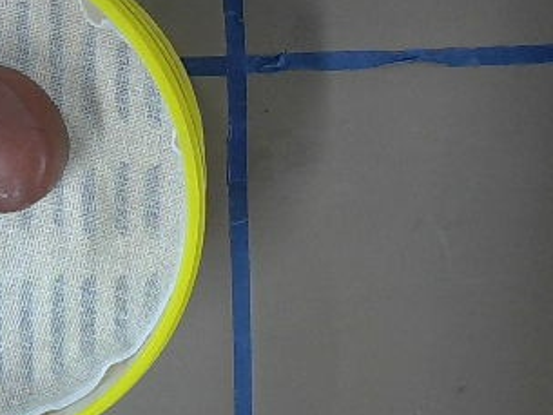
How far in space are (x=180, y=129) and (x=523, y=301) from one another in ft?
0.803

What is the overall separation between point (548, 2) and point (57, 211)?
0.268 metres

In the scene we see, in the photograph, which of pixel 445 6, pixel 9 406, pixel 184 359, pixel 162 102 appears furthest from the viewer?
pixel 184 359

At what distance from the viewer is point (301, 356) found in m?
0.473

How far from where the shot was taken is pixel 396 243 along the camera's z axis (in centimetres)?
46.2

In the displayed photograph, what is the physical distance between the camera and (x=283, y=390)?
477mm

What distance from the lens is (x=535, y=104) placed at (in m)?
0.450

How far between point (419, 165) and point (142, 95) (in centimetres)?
17.1

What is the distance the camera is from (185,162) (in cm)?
32.8

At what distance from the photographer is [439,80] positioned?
1.455ft

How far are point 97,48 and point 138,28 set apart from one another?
0.036m

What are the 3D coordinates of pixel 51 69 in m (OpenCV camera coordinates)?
(-0.093, -0.057, 0.345)

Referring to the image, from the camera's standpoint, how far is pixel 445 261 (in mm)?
466

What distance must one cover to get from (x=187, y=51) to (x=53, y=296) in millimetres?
144

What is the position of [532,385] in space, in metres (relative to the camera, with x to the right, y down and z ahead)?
(0.144, 0.100, 0.488)

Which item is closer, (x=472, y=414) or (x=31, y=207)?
(x=31, y=207)

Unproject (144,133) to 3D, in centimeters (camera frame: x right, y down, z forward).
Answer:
(-5.6, -3.1, 35.1)

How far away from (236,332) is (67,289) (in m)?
0.126

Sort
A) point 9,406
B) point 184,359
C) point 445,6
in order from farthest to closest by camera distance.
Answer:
1. point 184,359
2. point 445,6
3. point 9,406

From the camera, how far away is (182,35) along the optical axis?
427 millimetres

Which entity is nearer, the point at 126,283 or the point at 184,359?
the point at 126,283

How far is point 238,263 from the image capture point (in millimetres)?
457

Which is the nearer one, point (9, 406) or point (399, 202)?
point (9, 406)
